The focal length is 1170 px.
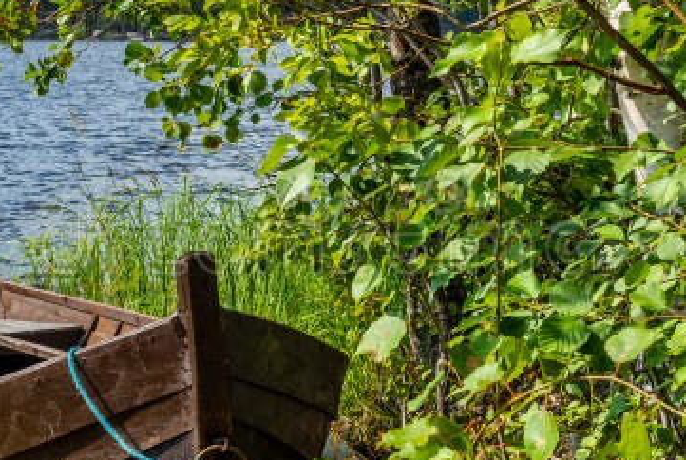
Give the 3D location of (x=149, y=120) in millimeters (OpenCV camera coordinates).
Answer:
(-6009, -3389, 36061)

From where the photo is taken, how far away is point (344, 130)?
2.69 metres

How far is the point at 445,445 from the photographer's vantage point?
79.6 inches

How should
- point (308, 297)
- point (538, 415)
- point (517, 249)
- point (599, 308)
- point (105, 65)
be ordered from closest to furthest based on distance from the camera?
point (538, 415) < point (517, 249) < point (599, 308) < point (308, 297) < point (105, 65)

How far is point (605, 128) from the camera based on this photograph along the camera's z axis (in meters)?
3.79

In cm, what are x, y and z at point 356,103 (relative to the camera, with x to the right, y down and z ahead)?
(4, -38, 347)

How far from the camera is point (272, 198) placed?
6.61m

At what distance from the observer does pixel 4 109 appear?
146 ft

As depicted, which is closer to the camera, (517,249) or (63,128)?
(517,249)

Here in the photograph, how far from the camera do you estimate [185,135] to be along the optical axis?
174 inches

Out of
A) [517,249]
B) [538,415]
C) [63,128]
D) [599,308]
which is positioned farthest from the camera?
[63,128]

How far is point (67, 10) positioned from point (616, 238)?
237 cm

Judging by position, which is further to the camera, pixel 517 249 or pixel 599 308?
pixel 599 308

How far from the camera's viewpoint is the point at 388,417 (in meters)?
6.78

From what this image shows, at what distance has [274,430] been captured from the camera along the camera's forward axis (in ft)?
15.9

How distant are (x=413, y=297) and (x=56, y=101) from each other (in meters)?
41.7

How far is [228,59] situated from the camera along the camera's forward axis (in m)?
3.67

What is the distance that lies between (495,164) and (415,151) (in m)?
0.35

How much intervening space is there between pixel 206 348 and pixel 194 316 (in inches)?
5.7

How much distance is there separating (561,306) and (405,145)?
0.69 meters

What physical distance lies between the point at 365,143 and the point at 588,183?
95 cm

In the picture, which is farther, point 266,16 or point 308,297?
point 308,297

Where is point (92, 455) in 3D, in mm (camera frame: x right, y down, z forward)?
(-979, 878, 4546)
